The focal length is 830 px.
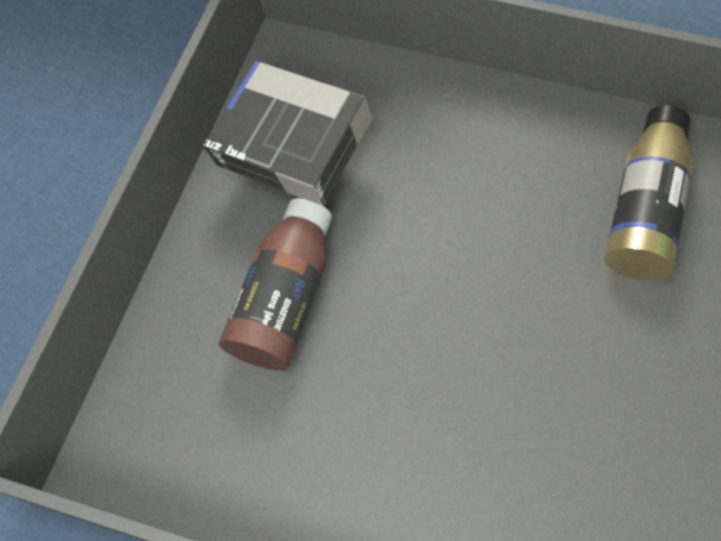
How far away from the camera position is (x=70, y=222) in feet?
1.979

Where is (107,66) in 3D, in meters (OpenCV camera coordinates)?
(-0.197, -0.159, 0.660)

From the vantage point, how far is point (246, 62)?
647 millimetres

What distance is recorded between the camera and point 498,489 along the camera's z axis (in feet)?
1.634

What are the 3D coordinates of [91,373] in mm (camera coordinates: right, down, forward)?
(-172, 66, 543)

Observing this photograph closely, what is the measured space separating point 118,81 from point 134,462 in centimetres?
29.8

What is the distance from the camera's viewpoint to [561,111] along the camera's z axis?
1.991 feet

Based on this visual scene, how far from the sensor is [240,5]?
0.614m

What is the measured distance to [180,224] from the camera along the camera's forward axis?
59.2 cm

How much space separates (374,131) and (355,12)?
93 millimetres

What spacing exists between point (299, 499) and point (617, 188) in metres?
0.302

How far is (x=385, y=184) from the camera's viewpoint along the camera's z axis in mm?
593

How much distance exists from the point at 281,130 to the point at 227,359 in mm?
153

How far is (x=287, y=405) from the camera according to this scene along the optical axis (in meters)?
0.531

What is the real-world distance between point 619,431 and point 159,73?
1.411 ft

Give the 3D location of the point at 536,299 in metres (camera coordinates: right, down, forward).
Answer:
(0.117, 0.019, 0.547)

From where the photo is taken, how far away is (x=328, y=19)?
0.641m
